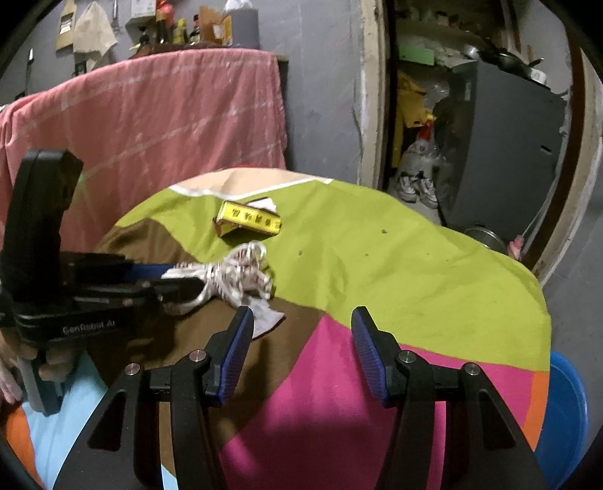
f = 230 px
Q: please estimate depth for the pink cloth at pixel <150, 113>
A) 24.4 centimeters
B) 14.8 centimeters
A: A
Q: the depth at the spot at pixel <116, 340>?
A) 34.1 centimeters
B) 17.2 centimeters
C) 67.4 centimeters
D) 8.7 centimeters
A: D
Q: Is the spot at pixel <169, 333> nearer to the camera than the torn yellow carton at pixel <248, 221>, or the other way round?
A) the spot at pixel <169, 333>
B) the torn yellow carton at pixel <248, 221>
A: A
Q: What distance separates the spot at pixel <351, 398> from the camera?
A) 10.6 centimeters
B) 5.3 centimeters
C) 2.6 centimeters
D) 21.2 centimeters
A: A
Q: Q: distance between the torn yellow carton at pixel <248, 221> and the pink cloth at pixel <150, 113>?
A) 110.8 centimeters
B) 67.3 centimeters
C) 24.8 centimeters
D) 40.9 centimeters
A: C
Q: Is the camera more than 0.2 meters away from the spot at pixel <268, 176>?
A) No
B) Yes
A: B
